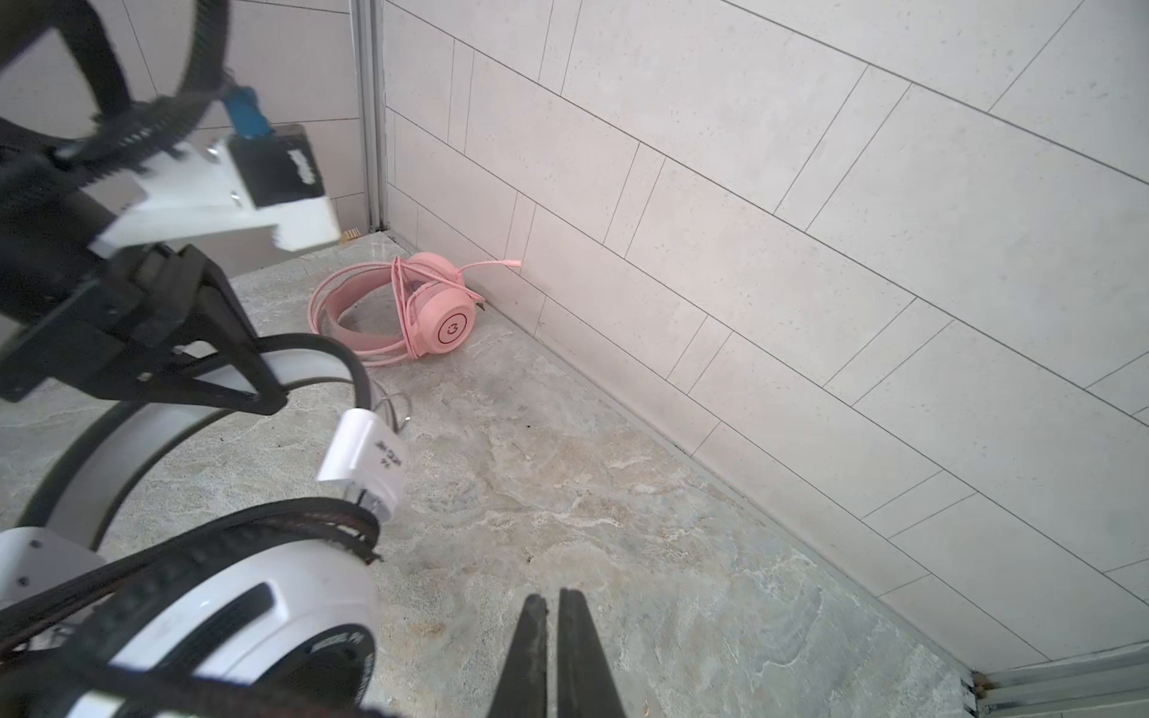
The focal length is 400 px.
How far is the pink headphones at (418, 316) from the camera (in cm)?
56.5
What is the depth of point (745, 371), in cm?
54.5
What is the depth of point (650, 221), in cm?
52.5
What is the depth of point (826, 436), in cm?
52.1
